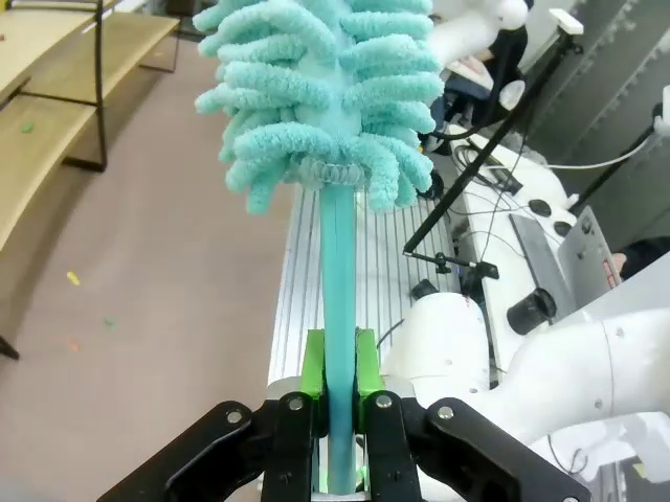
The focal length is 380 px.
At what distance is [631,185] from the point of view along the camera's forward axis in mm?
2480

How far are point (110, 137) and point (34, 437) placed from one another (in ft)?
2.130

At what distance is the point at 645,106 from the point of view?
2.172 meters

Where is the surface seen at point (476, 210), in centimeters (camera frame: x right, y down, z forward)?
(40.0, -17.2, 106.9)

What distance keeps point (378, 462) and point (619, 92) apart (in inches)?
142.64

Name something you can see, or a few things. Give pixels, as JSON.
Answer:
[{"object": "teal fluffy duster", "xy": [326, 85]}]

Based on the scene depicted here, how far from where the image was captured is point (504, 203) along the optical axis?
1142mm

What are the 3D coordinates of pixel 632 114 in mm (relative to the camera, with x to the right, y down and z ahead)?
(2415, -1280, 2299)

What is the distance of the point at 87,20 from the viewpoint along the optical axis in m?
0.384

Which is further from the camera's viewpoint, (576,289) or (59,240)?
(576,289)

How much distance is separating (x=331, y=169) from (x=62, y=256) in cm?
65.0

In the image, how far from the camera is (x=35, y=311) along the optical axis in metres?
0.470

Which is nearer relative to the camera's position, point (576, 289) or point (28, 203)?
point (28, 203)

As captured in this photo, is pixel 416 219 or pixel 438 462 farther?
pixel 416 219

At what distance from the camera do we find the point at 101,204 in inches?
24.32

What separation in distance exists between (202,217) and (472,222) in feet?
2.403

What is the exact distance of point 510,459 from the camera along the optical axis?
0.078m

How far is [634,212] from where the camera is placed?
97.81 inches
